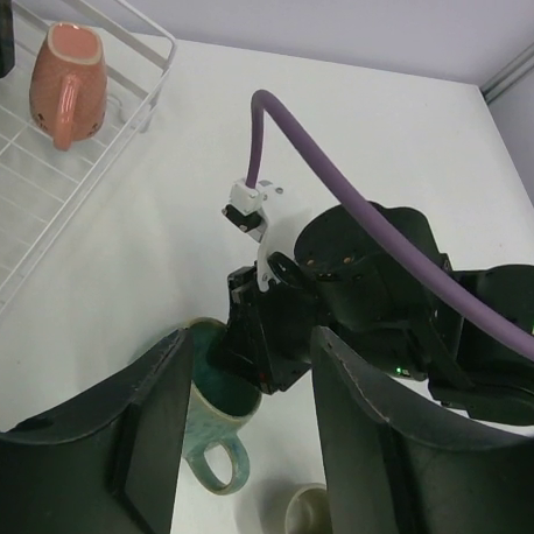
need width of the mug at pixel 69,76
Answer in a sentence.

Side to side, the width of the mug at pixel 69,76 is about 65 millimeters.

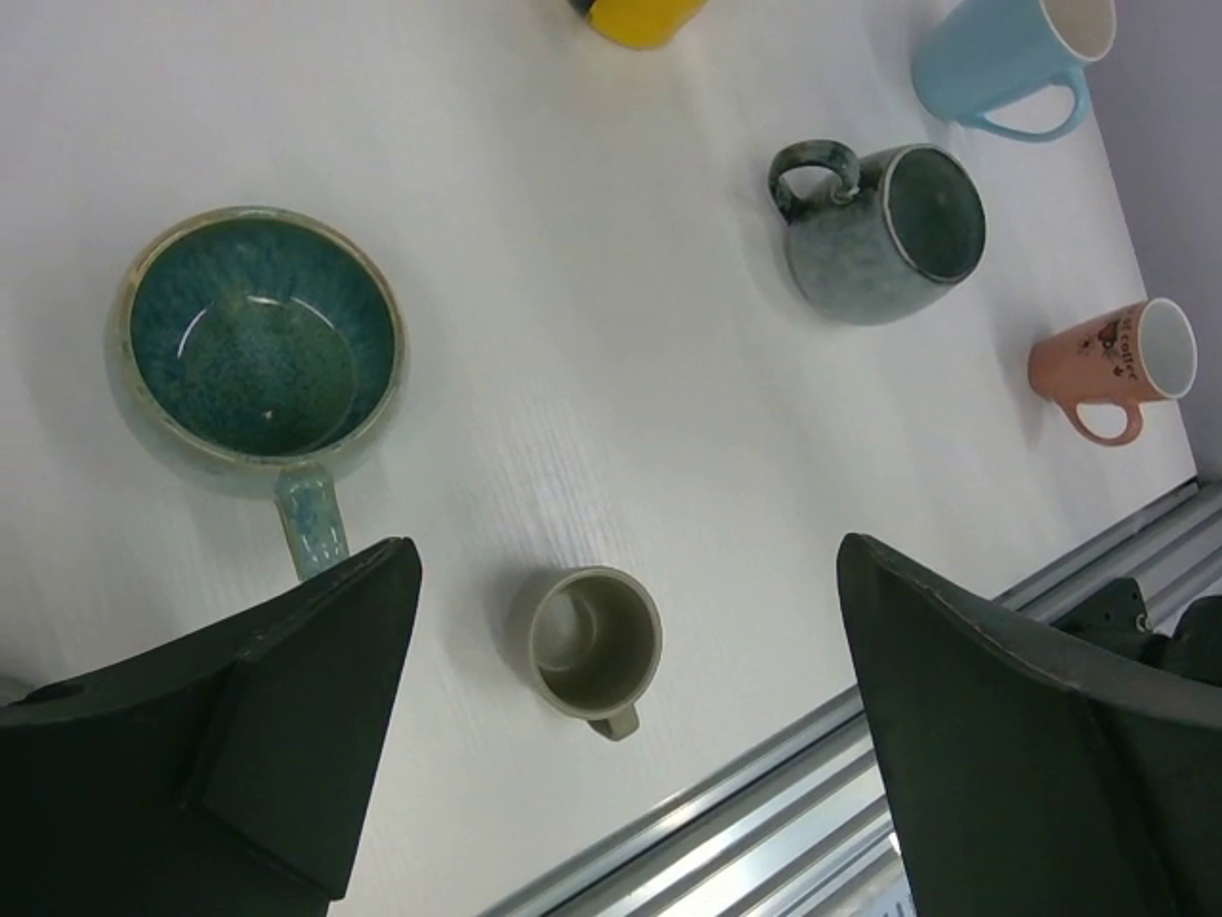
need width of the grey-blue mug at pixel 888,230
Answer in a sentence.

Side to side, the width of the grey-blue mug at pixel 888,230 is about 111 millimeters.

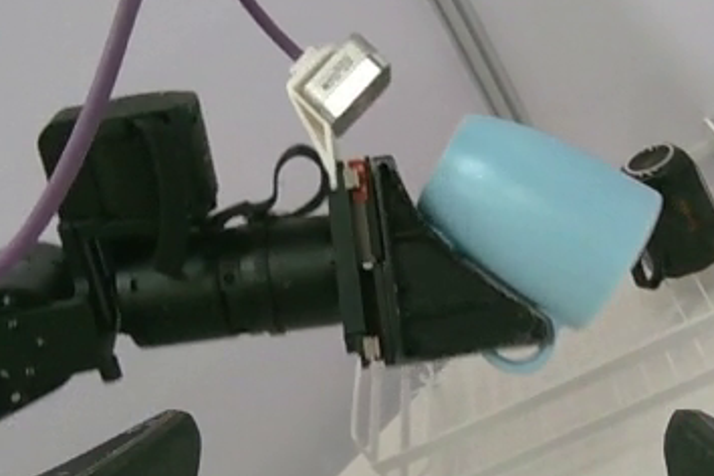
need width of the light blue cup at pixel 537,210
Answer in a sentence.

Side to side, the width of the light blue cup at pixel 537,210 is about 76 millimeters.

